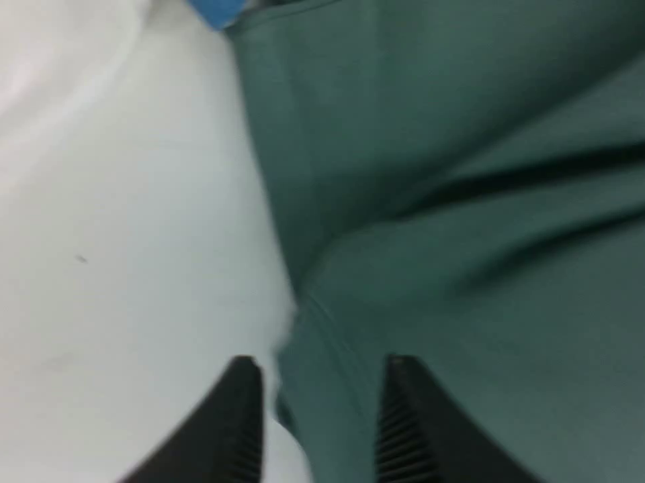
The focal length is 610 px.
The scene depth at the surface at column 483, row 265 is 24cm.
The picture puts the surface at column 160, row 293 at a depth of 25cm.
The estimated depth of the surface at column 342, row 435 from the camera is 26cm.
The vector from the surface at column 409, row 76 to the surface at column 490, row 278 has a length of 8cm.
